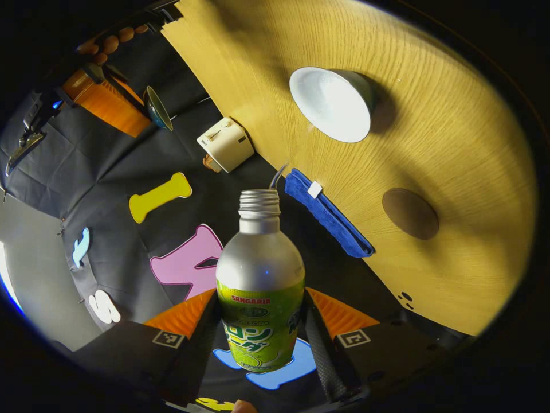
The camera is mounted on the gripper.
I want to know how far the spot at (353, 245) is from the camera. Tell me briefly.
It's 43.2 centimetres away.
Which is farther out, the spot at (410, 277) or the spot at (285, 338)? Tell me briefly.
The spot at (410, 277) sits farther back.
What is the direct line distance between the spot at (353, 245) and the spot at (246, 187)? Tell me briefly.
About 46.8 centimetres apart.
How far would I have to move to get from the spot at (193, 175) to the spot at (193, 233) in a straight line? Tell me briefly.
Roughly 30.8 centimetres in a straight line.
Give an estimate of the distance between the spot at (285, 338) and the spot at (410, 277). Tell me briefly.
Just about 35.0 centimetres.
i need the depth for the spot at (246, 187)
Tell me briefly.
Its depth is about 72.1 centimetres.
